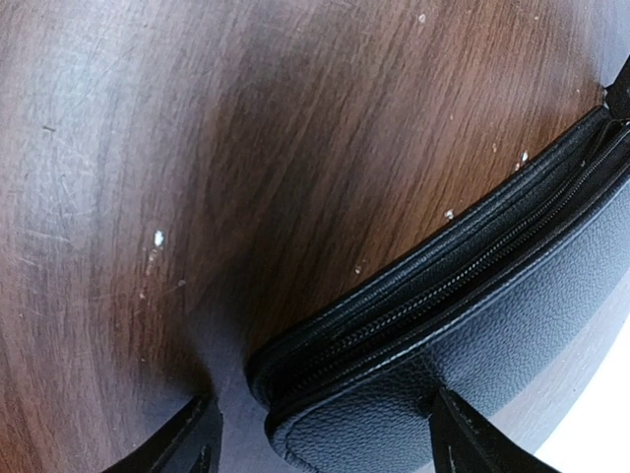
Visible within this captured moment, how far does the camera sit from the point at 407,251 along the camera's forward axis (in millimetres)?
101

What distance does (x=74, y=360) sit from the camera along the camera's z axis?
2.79 inches

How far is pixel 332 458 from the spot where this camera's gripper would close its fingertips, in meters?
0.02

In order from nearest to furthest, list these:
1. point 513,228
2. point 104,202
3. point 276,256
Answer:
1. point 104,202
2. point 276,256
3. point 513,228

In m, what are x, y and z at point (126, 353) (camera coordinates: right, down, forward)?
(-0.053, 0.032, 0.077)

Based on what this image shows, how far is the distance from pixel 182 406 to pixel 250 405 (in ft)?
0.07

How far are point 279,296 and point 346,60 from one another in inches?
2.47

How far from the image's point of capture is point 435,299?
99 mm

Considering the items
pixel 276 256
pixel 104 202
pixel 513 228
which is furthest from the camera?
pixel 513 228

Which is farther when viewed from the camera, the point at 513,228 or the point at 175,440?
the point at 513,228

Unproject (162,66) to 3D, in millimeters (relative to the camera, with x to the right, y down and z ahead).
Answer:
(-32, -35, 58)

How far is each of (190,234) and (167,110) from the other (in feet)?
0.09

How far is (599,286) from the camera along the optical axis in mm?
124

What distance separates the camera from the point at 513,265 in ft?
0.31

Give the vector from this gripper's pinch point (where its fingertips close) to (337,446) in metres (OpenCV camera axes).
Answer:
(0.004, 0.015, 0.002)

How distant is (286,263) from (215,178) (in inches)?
1.14

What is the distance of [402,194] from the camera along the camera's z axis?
0.09 metres

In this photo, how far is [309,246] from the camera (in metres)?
0.09

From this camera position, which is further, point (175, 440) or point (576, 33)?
point (576, 33)

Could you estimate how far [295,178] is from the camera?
79 millimetres

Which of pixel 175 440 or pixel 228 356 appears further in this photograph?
pixel 228 356

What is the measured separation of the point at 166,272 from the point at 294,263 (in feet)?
0.11

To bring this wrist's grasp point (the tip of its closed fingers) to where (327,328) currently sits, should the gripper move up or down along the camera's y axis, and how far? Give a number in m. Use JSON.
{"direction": "up", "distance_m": 0.027}

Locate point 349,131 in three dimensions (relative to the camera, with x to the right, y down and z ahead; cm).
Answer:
(0.7, -2.5, 7.9)

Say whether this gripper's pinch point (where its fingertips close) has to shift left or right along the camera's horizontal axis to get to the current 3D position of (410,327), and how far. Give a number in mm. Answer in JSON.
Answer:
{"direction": "right", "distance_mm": 25}

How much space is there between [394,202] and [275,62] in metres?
0.05

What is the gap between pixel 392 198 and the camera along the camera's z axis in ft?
0.30
